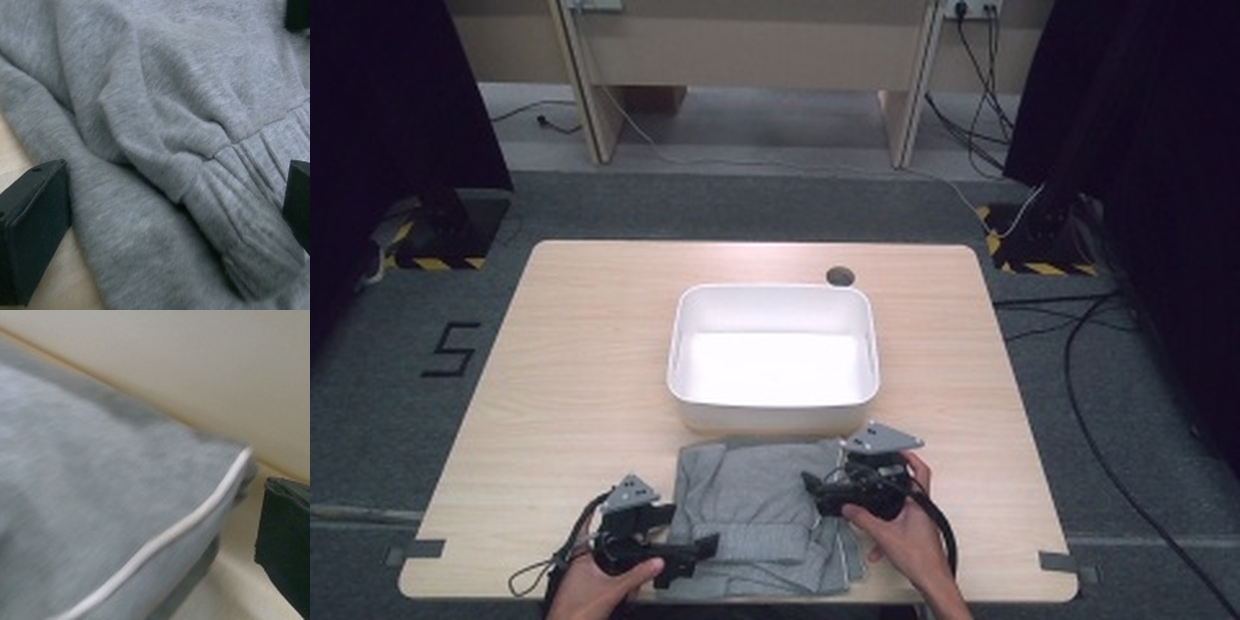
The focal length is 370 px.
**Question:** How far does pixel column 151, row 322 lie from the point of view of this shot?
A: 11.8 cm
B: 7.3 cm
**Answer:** A

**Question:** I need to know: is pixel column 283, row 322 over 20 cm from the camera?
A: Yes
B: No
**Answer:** B

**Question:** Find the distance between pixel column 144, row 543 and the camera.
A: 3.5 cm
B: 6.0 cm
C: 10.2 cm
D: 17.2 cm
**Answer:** C

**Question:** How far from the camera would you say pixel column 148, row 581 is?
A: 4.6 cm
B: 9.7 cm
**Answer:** B

